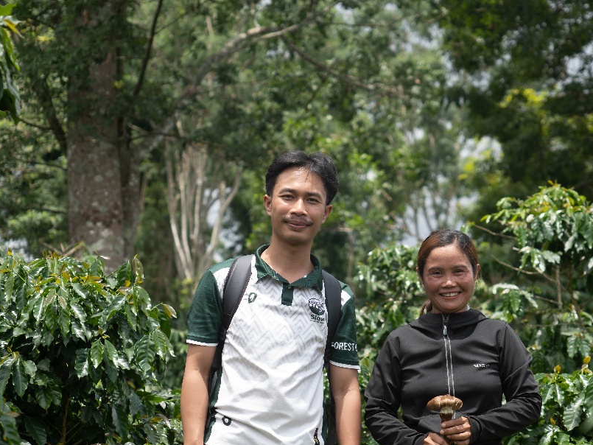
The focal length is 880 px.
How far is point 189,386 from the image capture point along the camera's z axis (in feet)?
8.50

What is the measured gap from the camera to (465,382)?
2.75 meters

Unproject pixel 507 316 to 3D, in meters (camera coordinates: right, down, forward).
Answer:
(1.12, 0.50, 4.62)

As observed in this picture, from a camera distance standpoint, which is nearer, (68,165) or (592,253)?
(592,253)

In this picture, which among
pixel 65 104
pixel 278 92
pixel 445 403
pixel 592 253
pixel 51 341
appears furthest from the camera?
pixel 278 92

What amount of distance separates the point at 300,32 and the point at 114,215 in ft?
15.3

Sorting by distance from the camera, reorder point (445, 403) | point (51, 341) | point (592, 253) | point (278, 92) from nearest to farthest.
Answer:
point (445, 403), point (51, 341), point (592, 253), point (278, 92)

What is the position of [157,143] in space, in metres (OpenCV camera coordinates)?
(-1.65, -0.94, 10.52)

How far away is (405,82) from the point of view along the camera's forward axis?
491 inches

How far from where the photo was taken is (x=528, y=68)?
13196 mm

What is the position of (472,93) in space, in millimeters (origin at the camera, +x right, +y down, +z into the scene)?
(2810, -2052, 13935)

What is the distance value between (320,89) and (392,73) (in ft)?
3.89

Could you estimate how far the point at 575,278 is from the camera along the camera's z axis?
4.78 m

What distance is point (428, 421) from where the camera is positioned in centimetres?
272

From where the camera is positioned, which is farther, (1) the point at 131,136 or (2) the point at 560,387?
(1) the point at 131,136

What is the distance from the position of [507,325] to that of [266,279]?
846 millimetres

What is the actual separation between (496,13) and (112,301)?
8.87m

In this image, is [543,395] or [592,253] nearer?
[543,395]

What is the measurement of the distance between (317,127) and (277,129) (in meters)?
3.92

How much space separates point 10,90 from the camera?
2.00 metres

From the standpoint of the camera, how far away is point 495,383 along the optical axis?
277cm

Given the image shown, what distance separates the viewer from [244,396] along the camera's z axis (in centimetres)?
253

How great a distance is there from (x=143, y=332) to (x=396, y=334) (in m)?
1.05
